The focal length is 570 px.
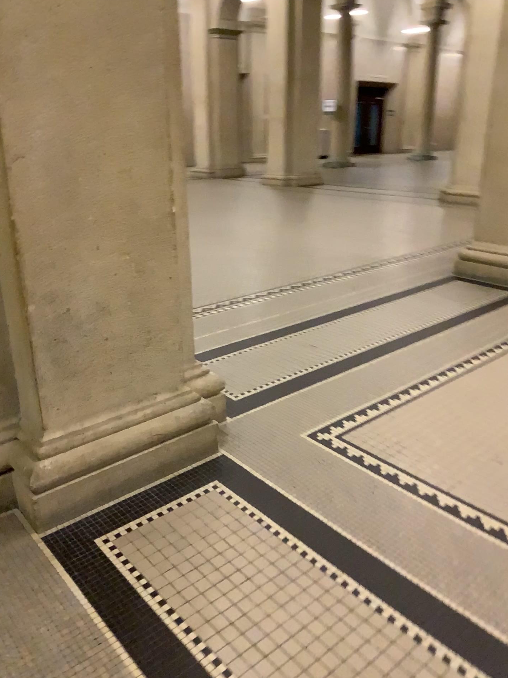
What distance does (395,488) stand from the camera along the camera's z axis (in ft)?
6.66

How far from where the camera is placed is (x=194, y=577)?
1.62 metres

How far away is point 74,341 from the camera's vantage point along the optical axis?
70.8 inches

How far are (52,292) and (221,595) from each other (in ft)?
3.26

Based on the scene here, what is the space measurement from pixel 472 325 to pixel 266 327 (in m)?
1.33

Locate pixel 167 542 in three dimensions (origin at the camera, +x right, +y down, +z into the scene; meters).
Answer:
(-0.26, 0.62, 1.75)

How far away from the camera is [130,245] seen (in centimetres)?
184

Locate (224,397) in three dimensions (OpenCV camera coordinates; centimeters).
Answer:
(-14, 27, 263)

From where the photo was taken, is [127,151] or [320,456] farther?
[320,456]

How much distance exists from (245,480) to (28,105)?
1.39 meters

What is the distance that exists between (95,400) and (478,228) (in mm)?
4015

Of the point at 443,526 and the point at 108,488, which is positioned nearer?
the point at 443,526

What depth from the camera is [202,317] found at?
3.75m

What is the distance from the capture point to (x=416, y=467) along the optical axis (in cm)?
216

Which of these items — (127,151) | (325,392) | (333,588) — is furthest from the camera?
(325,392)

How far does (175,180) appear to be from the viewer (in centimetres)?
191

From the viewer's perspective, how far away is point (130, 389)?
199 centimetres

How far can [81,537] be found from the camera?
1771 mm

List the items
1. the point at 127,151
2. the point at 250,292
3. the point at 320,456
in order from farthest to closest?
the point at 250,292
the point at 320,456
the point at 127,151

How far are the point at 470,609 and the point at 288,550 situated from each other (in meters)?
0.52

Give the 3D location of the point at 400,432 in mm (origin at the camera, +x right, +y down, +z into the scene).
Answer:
(617, 393, 2408)

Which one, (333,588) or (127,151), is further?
(127,151)

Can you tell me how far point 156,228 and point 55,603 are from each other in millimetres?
1147
